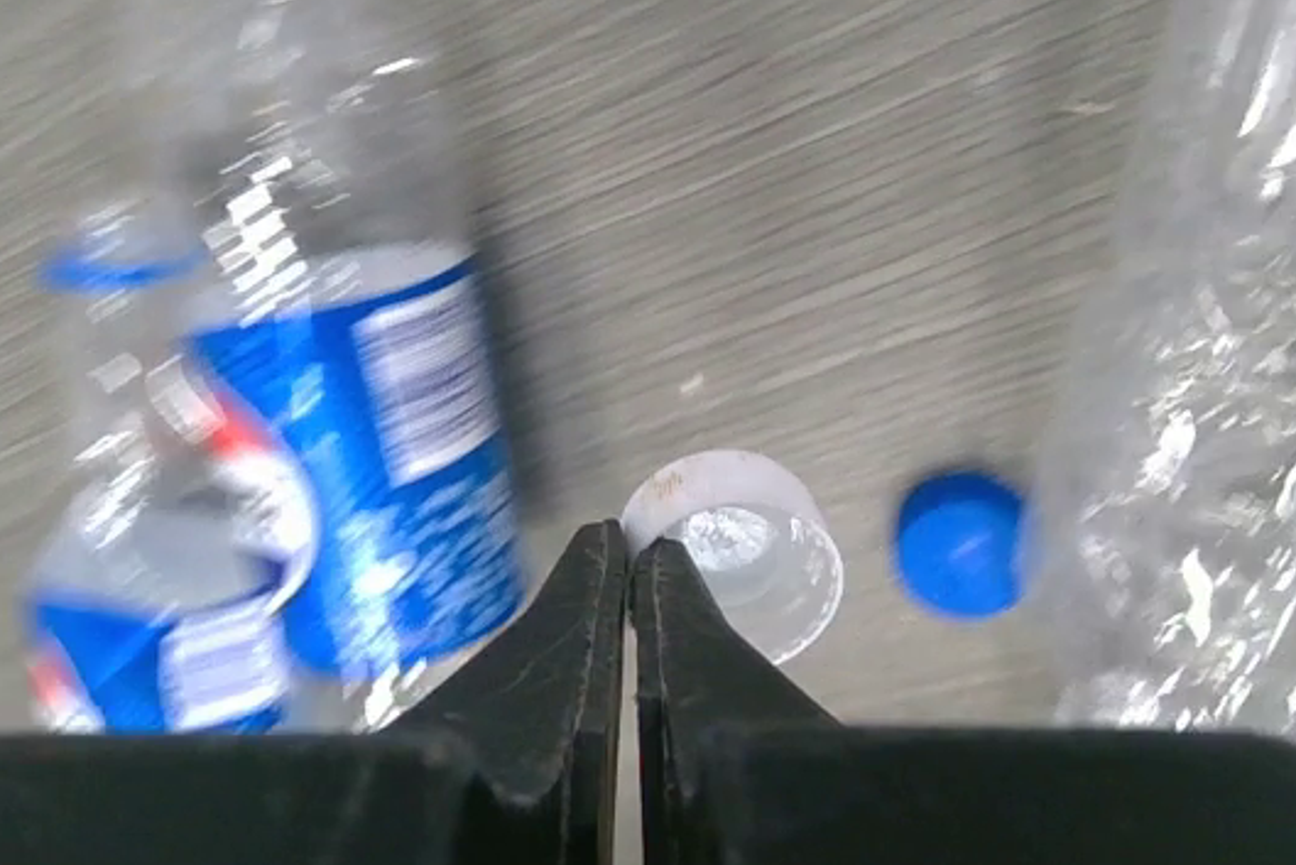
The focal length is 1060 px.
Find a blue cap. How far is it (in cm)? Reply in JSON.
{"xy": [959, 542], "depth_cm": 22.2}
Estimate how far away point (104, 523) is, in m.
0.235
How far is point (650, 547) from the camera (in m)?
0.134
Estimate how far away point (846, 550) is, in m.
0.242
